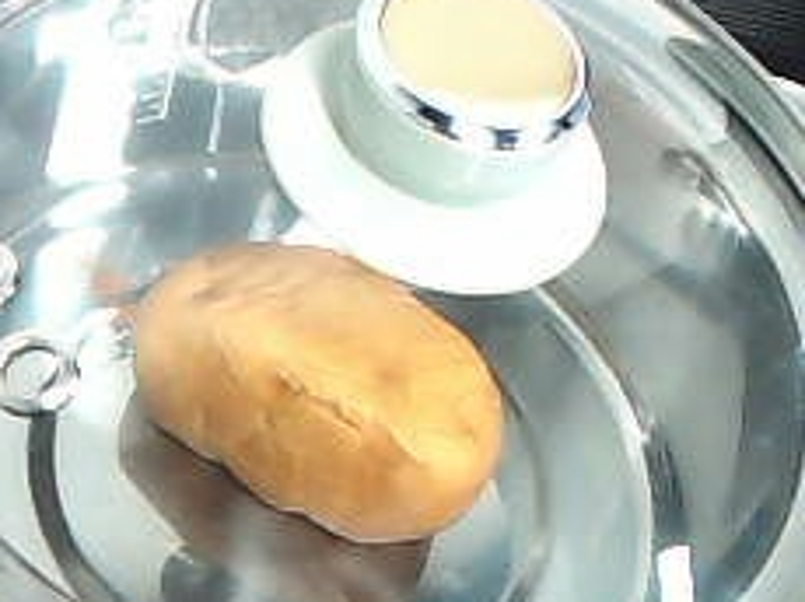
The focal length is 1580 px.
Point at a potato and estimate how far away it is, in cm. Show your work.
Pixel: (299, 369)
Edge pixels: (166, 276), (479, 494)
Apparent size = √((479 − 166)² + (494 − 276)²) = 381 px
Physical size ≈ 9.1 cm
Distance = focal length × physical size ÷ apparent size = 1580 × 9.1 ÷ 381 = 37.7 cm
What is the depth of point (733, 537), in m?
0.383
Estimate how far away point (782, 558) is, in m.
0.345
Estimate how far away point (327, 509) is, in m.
0.377
